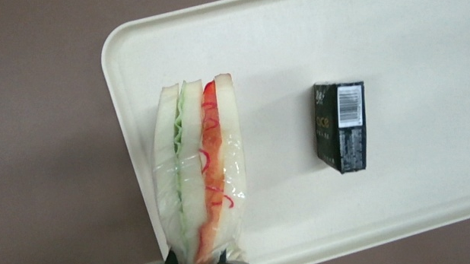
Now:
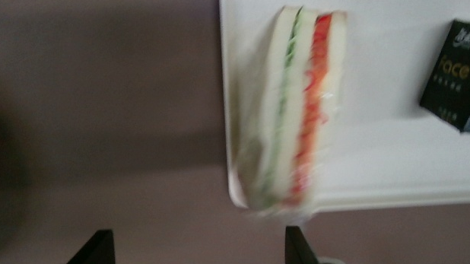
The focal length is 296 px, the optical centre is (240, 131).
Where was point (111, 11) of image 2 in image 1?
[38, 138]
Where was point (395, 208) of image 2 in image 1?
[344, 261]
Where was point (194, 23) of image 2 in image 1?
[105, 133]
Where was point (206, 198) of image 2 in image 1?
out of view
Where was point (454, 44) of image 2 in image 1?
[316, 103]
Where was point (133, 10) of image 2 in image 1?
[55, 134]
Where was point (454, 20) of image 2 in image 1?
[314, 85]
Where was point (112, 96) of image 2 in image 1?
[48, 207]
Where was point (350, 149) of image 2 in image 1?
[274, 210]
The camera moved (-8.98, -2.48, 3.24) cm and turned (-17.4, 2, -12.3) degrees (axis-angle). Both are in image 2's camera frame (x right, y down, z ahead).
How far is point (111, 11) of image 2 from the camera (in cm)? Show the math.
Same point in image 1: (38, 138)
Lens distortion: small
Corrected for the turn = (38, 138) rotated by (17.4, -2, 12.3) degrees = (22, -4)
Parallax in x = 22 - 111 = -89 px
Pixels from centre = 22 - 240 = -218 px
Depth = (focal length * move right - pixels from centre * move ahead) / parallax = (296 * (-8.98) - (-218) * 3.24) / (-89) = (-2658.08 - (-706.32)) / (-89) = -1951.76 / (-89) = 21.9 cm
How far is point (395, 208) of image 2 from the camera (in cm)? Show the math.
Same point in image 1: (344, 261)
Lens distortion: small
Corrected for the turn = (344, 261) rotated by (17.4, -2, 12.3) degrees = (306, 179)
Parallax in x = 306 - 395 = -89 px
Pixels from centre = 306 - 240 = 66 px
Depth = (focal length * move right - pixels from centre * move ahead) / parallax = (296 * (-8.98) - 66 * 3.24) / (-89) = (-2658.08 - 213.84) / (-89) = -2871.92 / (-89) = 32.3 cm
